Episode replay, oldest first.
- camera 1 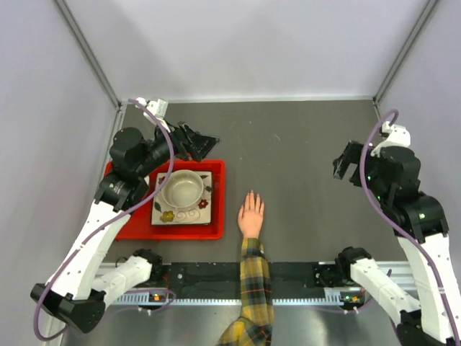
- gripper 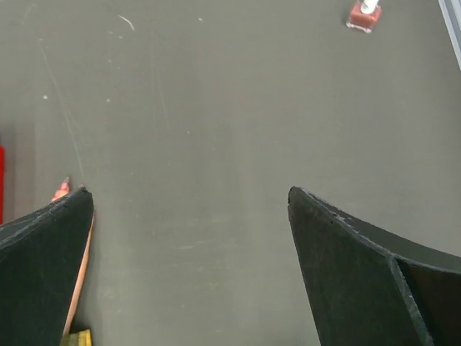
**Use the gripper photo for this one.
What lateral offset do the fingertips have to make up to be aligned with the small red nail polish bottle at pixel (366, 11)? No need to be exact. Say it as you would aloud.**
twenty-two centimetres to the right

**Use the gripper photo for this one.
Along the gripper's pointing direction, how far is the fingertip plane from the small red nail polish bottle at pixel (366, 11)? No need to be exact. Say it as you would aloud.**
thirty-one centimetres

